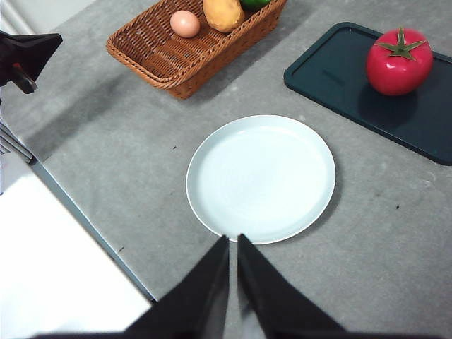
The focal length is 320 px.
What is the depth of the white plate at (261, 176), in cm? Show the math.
True size ≈ 18.3 cm
Edges: (186, 179), (335, 179)
Size in the image = 335 − 186 = 149 px
Depth = focal length × true size ÷ size in the image = 320 × 18.3 ÷ 149 = 39.3 cm
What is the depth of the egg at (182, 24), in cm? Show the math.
True size ≈ 5.2 cm
Edges: (170, 24), (200, 24)
Size in the image = 200 − 170 = 30 px
Depth = focal length × true size ÷ size in the image = 320 × 5.2 ÷ 30 = 55.5 cm
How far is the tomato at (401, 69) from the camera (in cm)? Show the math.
True size ≈ 7.8 cm
Edges: (384, 34), (412, 89)
Size in the image = √((412 − 384)² + (89 − 34)²) = 62 px
Depth = focal length × true size ÷ size in the image = 320 × 7.8 ÷ 62 = 40.3 cm
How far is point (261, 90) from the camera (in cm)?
49.0
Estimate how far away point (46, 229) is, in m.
0.436
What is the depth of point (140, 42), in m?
0.565
